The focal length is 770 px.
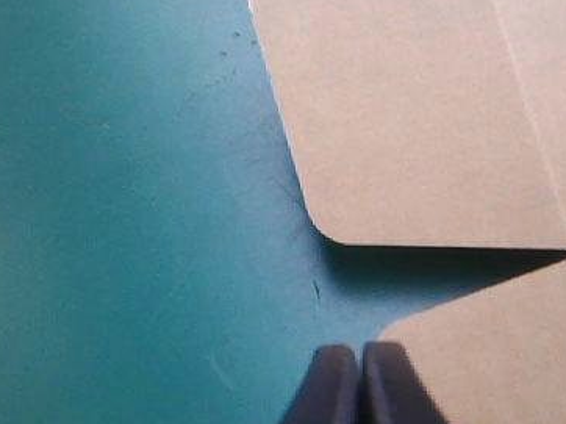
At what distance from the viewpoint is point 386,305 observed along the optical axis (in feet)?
1.11

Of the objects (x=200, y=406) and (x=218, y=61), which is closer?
(x=200, y=406)

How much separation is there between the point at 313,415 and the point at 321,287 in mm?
254

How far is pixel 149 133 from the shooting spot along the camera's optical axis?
1.283ft

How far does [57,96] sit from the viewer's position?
1.336 feet

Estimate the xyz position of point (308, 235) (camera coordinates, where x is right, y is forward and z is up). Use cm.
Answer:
(1.2, 35.8, -1.1)

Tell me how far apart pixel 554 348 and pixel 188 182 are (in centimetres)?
18.7

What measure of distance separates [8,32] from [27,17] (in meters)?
0.01

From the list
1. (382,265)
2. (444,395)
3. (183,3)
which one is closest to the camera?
(444,395)

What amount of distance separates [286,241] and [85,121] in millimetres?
124

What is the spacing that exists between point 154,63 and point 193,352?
15.5cm

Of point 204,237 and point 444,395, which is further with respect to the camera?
point 204,237

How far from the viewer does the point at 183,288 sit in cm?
35.6

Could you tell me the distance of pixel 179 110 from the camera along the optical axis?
1.291 ft

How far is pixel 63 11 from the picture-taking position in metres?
0.43

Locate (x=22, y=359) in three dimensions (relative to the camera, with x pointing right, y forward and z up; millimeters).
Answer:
(-113, 355, -64)

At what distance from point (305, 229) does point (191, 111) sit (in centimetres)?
8.7

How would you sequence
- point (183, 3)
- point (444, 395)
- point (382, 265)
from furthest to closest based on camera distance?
point (183, 3)
point (382, 265)
point (444, 395)

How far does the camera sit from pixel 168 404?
33.7cm

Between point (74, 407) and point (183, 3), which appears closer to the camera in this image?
point (74, 407)

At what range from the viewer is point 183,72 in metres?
0.40

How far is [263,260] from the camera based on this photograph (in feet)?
1.17

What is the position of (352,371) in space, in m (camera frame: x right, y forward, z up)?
(0.009, 0.105, -0.022)
